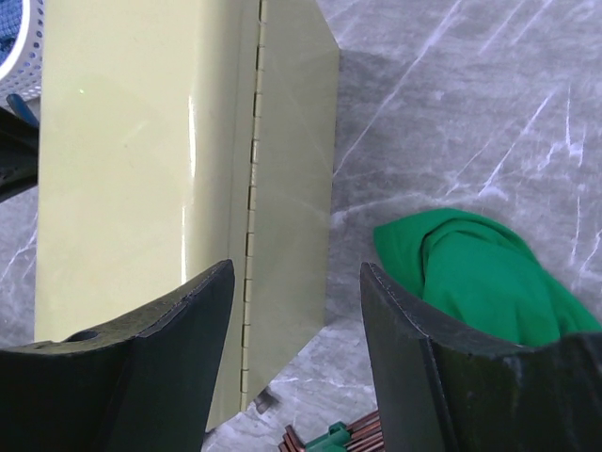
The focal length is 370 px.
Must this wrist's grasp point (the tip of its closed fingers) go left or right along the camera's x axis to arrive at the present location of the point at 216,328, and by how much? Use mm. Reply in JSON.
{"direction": "left", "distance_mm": 25}

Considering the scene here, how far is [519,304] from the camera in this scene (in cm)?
26.3

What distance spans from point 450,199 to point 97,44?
287 mm

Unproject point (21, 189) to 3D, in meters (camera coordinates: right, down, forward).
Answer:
(-0.246, -0.029, 0.312)

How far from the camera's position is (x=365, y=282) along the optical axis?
13.7cm

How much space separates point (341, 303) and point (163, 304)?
27.9cm

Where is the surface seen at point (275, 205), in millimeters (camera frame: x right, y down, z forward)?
(-20, -11, 226)

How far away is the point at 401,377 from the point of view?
8.2cm

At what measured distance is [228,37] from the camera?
0.178 metres

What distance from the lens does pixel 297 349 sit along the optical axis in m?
0.291

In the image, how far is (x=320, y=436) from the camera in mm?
369

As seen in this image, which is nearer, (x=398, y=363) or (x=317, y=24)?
(x=398, y=363)

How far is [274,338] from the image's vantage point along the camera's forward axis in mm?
238

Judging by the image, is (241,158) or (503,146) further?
(503,146)

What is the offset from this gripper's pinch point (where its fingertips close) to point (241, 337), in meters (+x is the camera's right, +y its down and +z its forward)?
(-0.031, 0.043, 0.049)

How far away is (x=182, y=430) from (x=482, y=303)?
0.786ft

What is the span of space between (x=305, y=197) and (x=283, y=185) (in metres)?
0.049

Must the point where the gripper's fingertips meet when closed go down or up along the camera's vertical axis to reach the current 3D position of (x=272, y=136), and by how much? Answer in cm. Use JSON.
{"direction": "up", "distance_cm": 6.9}

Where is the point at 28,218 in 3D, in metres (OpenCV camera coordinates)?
(-0.376, -0.007, 0.491)

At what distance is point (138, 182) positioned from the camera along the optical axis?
19.2 cm

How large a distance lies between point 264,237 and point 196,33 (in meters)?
0.110

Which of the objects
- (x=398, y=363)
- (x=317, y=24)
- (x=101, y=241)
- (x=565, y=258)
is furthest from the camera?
(x=565, y=258)

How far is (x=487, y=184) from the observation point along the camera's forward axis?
0.321 m

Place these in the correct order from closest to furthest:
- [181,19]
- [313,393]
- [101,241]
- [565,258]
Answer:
1. [181,19]
2. [101,241]
3. [565,258]
4. [313,393]

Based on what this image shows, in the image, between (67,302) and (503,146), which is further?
(503,146)

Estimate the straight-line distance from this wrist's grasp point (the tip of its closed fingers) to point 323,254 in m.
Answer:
0.197

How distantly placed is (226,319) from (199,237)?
5.5 cm
